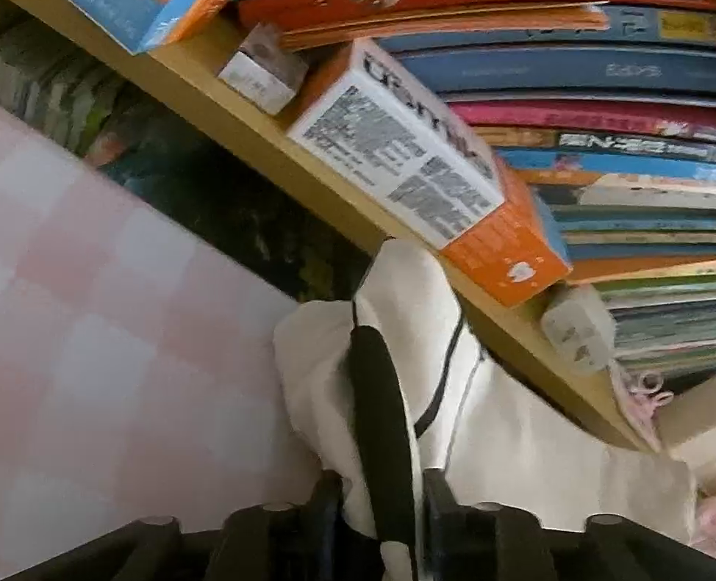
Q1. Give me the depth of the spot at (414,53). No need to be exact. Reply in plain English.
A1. The distance from the camera to the spot at (414,53) is 24 centimetres.

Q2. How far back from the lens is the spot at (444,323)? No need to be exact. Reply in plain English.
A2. Looking through the camera, the spot at (444,323) is about 17 centimetres away.

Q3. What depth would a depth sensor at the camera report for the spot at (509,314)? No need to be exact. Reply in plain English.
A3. The picture puts the spot at (509,314) at a depth of 27 centimetres.

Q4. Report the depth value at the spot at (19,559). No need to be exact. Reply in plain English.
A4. The distance from the camera to the spot at (19,559) is 10 centimetres.

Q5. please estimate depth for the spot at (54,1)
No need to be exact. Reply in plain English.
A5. The distance between the camera and the spot at (54,1) comes out to 16 centimetres.

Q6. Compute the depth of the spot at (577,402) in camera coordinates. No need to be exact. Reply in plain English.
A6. The spot at (577,402) sits 29 centimetres from the camera.

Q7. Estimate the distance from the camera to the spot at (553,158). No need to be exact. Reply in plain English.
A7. The estimated depth of the spot at (553,158) from the camera is 27 centimetres.

